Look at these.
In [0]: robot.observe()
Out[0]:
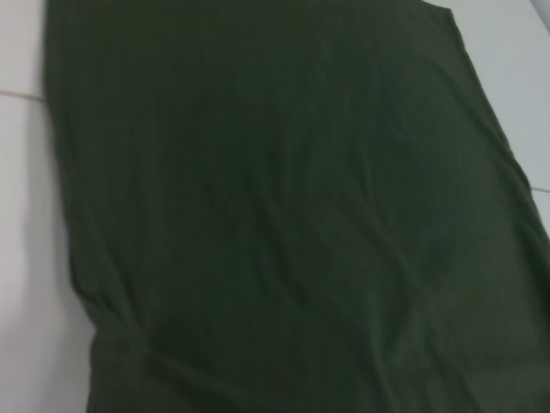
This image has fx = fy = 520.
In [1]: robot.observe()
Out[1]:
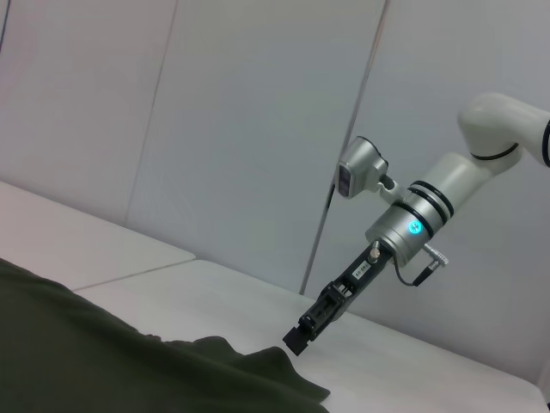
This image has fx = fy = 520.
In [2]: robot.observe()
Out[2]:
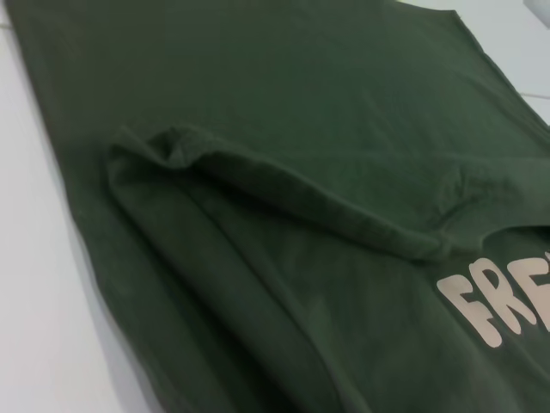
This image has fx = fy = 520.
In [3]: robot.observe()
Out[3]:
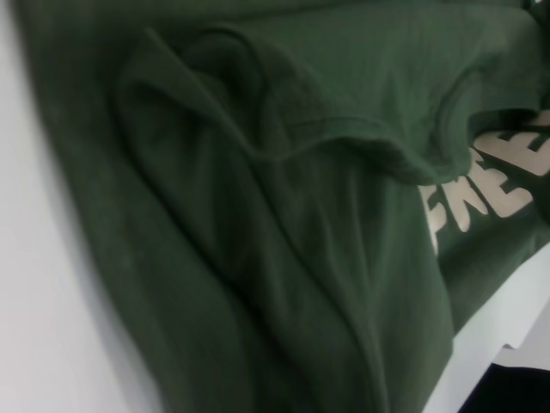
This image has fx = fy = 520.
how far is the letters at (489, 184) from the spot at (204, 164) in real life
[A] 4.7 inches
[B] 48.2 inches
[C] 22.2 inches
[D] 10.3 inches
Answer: D
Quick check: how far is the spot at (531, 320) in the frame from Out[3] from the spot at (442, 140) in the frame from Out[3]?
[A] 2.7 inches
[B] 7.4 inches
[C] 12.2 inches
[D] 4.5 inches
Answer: C
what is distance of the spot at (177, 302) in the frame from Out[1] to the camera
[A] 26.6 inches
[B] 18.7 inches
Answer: A
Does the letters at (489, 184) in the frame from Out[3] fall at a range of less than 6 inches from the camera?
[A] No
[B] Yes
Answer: A
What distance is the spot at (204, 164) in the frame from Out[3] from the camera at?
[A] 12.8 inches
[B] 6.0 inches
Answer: B
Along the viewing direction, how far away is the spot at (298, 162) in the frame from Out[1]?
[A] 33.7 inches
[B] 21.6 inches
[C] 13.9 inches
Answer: A
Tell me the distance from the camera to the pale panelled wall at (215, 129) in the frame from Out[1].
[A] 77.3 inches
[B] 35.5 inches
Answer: B
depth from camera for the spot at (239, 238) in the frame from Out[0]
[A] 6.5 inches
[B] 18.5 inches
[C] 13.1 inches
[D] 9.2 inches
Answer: C
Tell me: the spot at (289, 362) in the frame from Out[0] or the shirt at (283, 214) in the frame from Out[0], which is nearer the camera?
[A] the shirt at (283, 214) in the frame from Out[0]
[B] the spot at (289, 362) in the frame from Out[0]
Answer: B
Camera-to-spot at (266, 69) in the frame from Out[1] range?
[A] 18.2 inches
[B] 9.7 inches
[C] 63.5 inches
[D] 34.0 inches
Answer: D
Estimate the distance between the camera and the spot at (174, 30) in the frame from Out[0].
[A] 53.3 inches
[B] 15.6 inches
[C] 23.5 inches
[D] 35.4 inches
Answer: B
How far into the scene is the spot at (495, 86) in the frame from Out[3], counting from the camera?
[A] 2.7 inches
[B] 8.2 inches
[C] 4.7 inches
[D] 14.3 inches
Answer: D
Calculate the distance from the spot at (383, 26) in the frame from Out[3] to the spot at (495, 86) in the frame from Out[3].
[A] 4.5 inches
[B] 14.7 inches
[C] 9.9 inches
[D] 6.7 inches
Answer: D
